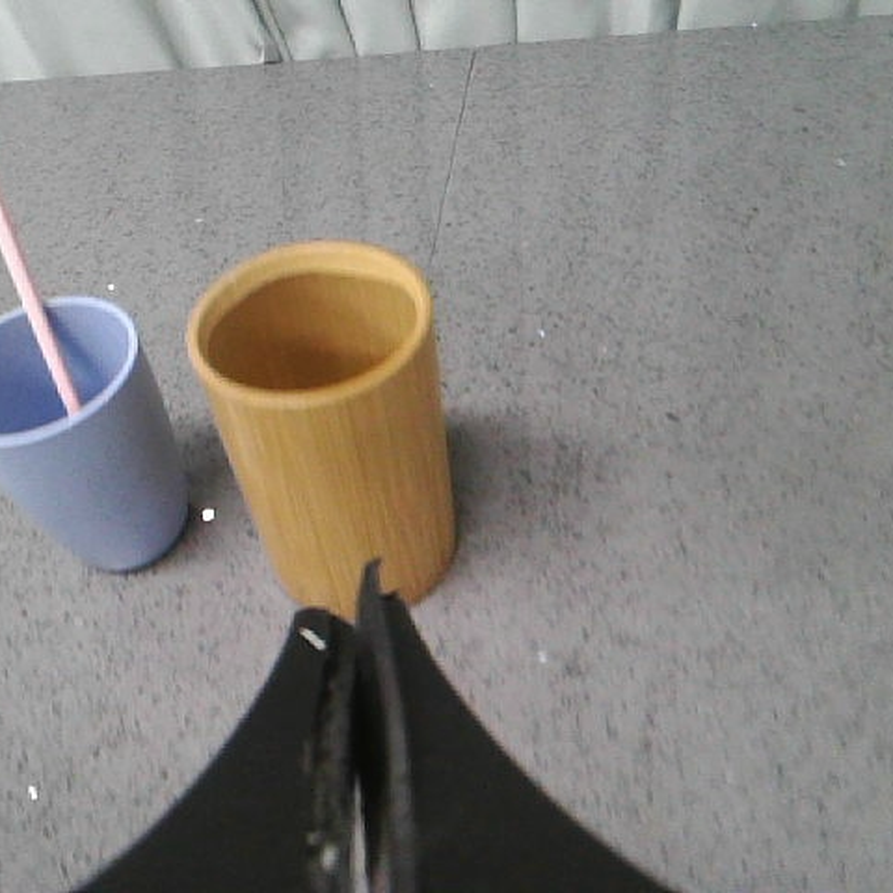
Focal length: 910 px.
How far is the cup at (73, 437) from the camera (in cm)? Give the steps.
True size ≈ 7.3 cm
Endpoints: (12, 499), (146, 365)
Size in pixels = √((146 − 12)² + (499 − 365)²) = 190 px
Depth = focal length × true size / size in pixels = 910 × 7.3 / 190 = 35.0 cm
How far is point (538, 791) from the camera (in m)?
0.073
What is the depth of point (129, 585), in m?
0.399
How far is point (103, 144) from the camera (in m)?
0.670
